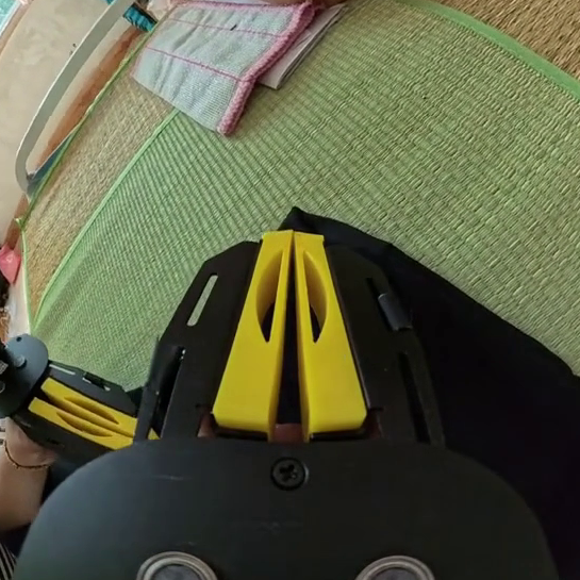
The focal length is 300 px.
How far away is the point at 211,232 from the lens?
1.082 feet

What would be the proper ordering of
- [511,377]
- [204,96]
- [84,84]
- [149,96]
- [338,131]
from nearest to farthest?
1. [511,377]
2. [338,131]
3. [204,96]
4. [149,96]
5. [84,84]

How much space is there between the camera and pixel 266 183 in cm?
29.8

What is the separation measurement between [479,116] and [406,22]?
0.148 metres

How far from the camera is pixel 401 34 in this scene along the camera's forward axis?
225 mm

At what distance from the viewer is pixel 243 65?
1.009 feet

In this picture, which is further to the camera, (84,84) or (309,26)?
(84,84)

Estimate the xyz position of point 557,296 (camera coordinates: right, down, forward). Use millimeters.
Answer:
(192, 13, 166)

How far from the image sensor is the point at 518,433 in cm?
17.2

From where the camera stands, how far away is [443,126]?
0.688 feet

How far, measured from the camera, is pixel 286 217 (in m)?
0.281

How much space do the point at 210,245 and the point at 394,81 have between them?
0.858ft

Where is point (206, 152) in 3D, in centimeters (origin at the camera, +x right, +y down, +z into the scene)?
(-10.8, -17.3, 34.8)

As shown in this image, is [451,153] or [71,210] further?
[71,210]

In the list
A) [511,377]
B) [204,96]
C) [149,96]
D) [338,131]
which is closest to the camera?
[511,377]

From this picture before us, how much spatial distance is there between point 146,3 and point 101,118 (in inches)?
70.60

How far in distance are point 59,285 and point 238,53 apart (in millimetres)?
562

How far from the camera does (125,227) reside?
1.379 ft

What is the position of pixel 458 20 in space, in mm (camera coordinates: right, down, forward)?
(175, -265, 193)

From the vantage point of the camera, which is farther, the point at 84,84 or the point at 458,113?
the point at 84,84

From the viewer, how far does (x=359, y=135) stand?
0.249 m

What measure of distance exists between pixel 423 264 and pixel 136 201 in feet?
1.339

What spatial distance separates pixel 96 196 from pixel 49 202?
0.304m
